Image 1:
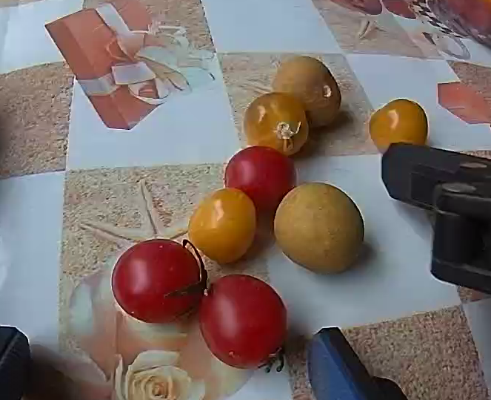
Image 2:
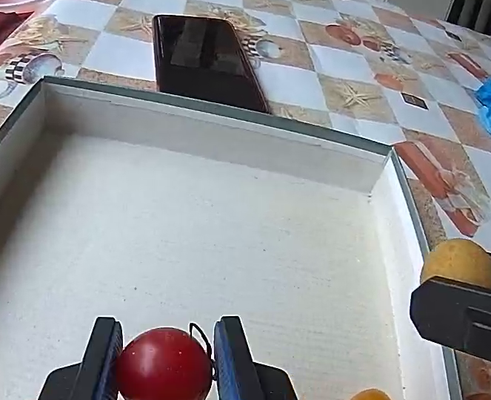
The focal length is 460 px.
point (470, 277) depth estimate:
13 centimeters
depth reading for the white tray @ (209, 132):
26 centimeters
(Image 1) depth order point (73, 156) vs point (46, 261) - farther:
point (73, 156)
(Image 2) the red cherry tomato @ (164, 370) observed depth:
10 centimeters
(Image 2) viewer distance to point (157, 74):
32 centimeters
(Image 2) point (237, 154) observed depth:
27 centimeters
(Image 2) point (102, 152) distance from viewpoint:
25 centimeters
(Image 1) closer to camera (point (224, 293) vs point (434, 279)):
point (224, 293)
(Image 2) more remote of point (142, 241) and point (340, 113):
point (340, 113)
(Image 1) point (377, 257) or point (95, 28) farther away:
point (95, 28)
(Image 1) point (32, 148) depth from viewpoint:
16 centimeters
